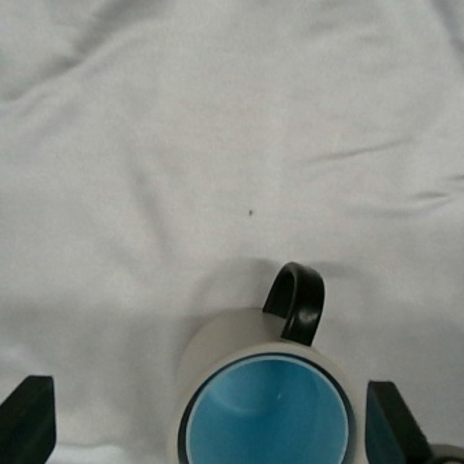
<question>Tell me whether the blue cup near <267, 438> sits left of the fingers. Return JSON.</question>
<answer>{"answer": false}</answer>
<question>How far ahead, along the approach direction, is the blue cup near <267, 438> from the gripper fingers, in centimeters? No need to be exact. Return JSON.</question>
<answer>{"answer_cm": 12}</answer>
